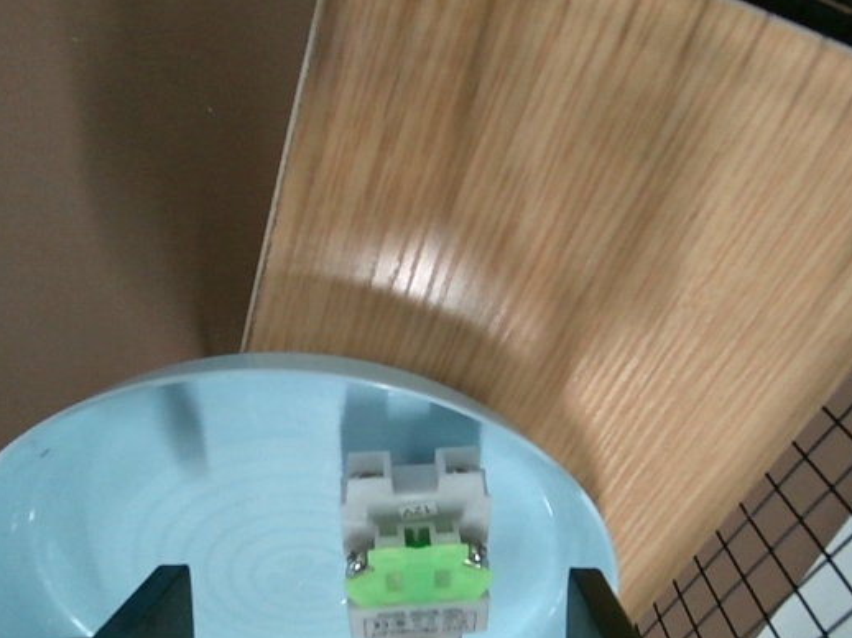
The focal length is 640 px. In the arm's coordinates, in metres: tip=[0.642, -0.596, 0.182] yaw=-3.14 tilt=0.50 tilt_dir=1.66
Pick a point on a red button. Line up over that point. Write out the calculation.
Red button: at (416, 579)
Spot straight below the gripper: (379, 603)
Offset right in the picture ≈ 0.010 m
Offset up in the picture ≈ 0.012 m
Picture right, in the arm's axes = (cos(yaw), sin(yaw)) = (cos(-3.14), sin(-3.14)) = (-1.000, -0.002)
Picture up, in the arm's axes = (-sin(yaw), cos(yaw)) = (0.002, -1.000)
Move = offset right × picture right + offset up × picture up = 0.010 × (-1.000, -0.002) + 0.012 × (0.002, -1.000) = (-0.010, -0.012) m
Target = tip + move = (0.642, -0.596) + (-0.010, -0.012) = (0.632, -0.608) m
Length of the move = √((-0.010)² + (-0.012)²) = 0.016 m
Lined up before moving (within 0.02 m)? 0.016 < 0.02, so yes
